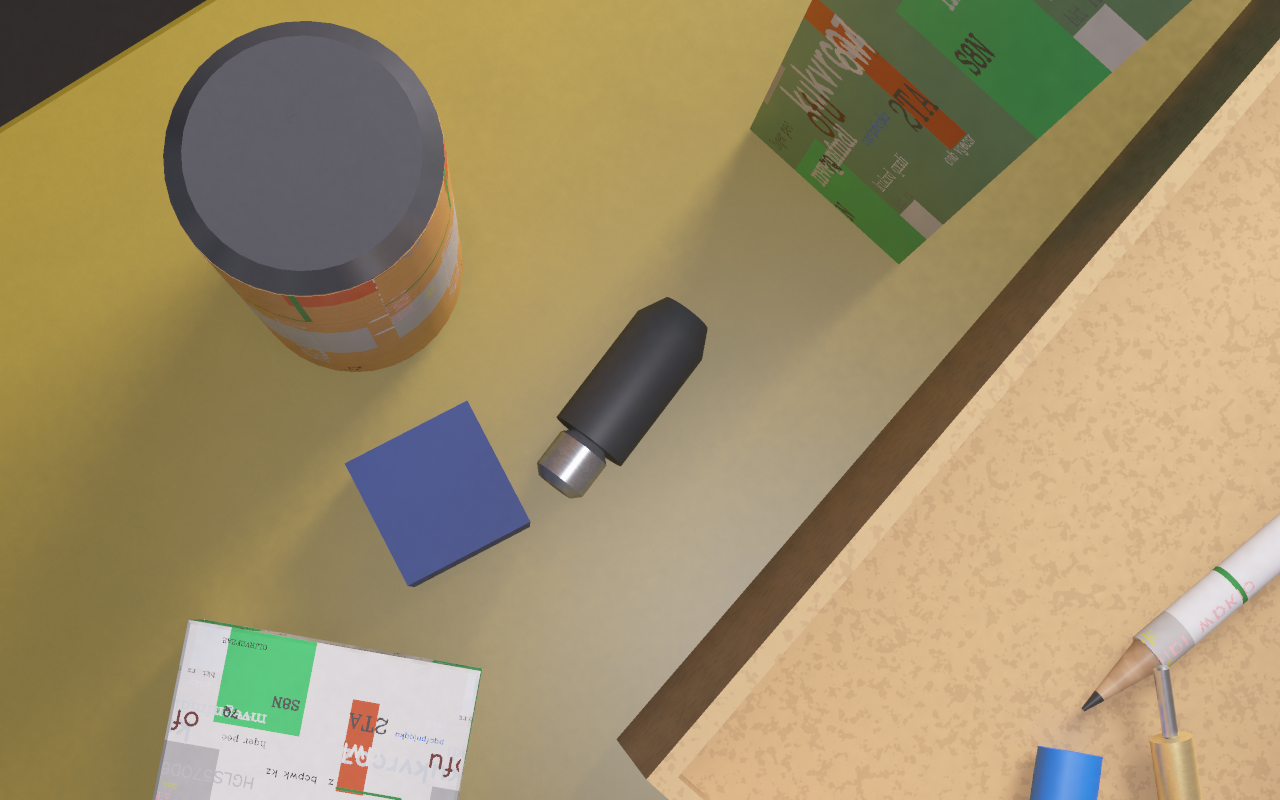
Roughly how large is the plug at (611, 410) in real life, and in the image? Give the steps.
Real size: about 5.4 cm
Opposite edges: (554, 486), (688, 310)
Size in the image = sqrt((688 - 554)^2 + (486 - 310)^2) = 221 px
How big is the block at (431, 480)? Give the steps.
Real size: about 3.3 cm
Opposite edges: (406, 432), (471, 557)
Size in the image = sqrt((471 - 406)^2 + (557 - 432)^2) = 141 px
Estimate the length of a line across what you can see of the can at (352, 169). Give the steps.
Real size: about 5.2 cm
Opposite edges: (227, 282), (430, 100)
Size in the image = sqrt((430 - 227)^2 + (282 - 100)^2) = 273 px
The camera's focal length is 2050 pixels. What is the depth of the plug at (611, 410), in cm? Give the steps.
Depth = focal length * real size / size in the image = 2050 * 5.4 / 221 = 50.1 cm
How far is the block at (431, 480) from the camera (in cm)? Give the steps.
Depth = focal length * real size / size in the image = 2050 * 3.3 / 141 = 48.0 cm
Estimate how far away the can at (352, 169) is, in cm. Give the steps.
Depth = focal length * real size / size in the image = 2050 * 5.2 / 273 = 39.0 cm
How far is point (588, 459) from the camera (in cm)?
49.9
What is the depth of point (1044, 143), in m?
0.531
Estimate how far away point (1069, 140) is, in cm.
53.1
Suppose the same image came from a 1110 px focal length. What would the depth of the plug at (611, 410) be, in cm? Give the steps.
Depth = focal length * real size / size in the image = 1110 * 5.4 / 221 = 27.1 cm
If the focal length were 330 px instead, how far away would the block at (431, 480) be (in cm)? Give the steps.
Depth = focal length * real size / size in the image = 330 * 3.3 / 141 = 7.7 cm
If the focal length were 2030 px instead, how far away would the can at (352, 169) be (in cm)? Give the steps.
Depth = focal length * real size / size in the image = 2030 * 5.2 / 273 = 38.7 cm
